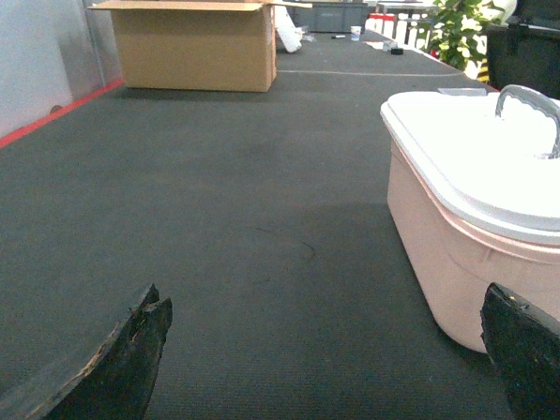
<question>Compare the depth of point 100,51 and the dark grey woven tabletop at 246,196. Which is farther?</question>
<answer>Point 100,51</answer>
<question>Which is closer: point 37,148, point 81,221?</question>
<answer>Point 81,221</answer>
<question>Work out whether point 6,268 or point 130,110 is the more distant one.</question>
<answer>Point 130,110</answer>
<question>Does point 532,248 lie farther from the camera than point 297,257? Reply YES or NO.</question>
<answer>NO</answer>
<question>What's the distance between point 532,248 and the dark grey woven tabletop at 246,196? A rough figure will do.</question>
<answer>~17 in</answer>
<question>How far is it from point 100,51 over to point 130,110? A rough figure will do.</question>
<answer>~15 in</answer>
